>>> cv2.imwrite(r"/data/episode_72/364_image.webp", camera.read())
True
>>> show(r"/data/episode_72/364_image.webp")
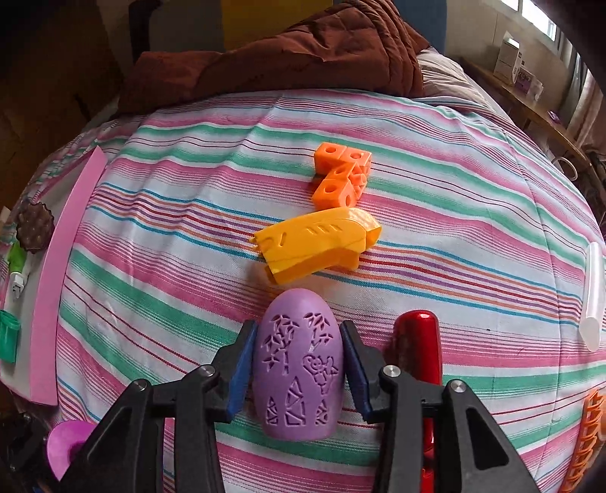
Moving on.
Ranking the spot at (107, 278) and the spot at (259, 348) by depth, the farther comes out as the spot at (107, 278).
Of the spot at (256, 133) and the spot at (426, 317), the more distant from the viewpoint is the spot at (256, 133).
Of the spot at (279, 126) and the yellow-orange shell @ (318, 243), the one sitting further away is the spot at (279, 126).
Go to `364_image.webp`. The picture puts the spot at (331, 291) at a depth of 129 mm.
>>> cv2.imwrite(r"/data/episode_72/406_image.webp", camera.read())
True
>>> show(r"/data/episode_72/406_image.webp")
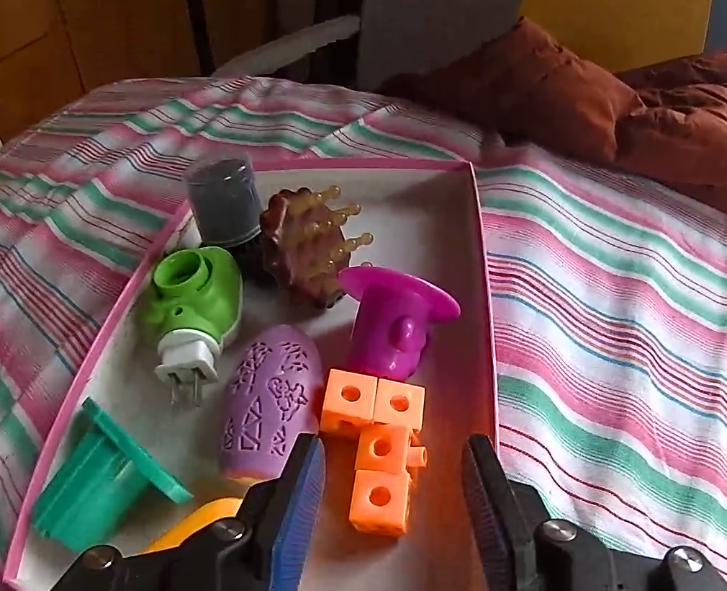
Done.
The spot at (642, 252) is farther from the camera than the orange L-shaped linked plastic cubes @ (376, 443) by 97 mm.
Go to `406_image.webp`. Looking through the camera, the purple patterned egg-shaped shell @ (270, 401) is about 166 mm away.
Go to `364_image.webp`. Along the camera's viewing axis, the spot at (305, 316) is 101 mm out.
